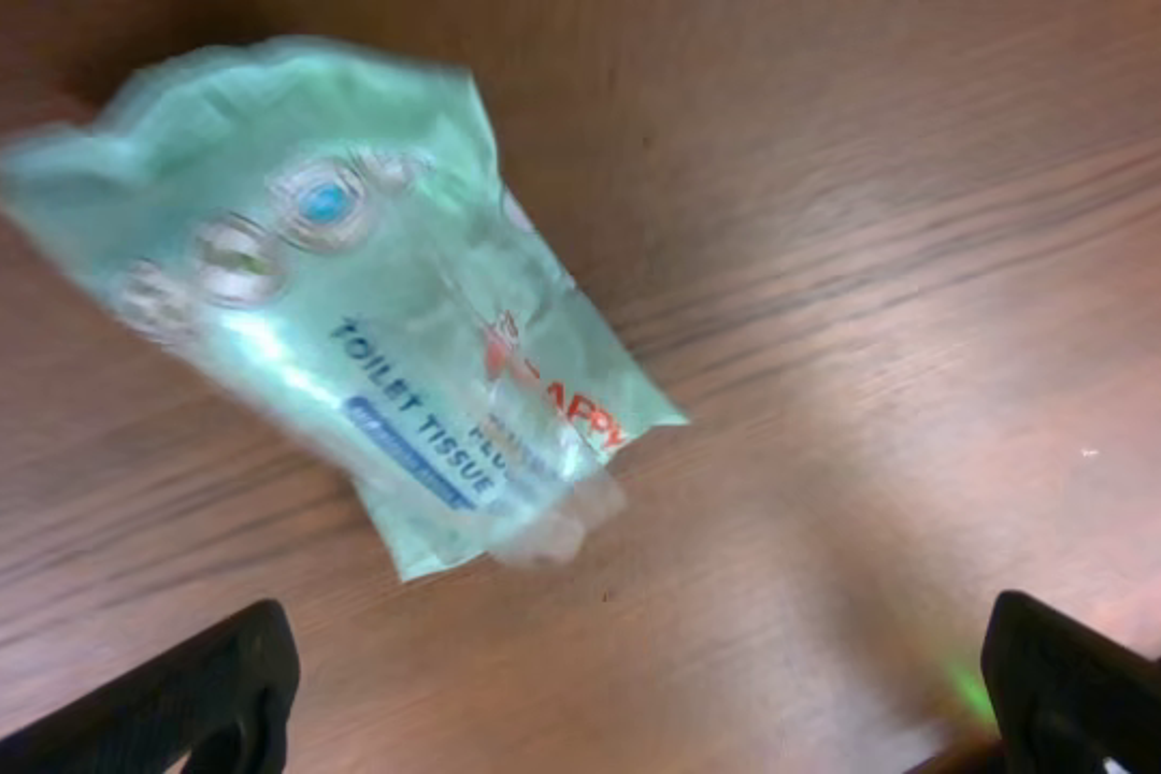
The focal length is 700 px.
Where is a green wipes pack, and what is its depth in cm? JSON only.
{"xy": [278, 211], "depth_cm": 10.7}
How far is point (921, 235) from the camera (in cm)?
20.7
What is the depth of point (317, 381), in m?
0.119
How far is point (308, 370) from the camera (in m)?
0.117
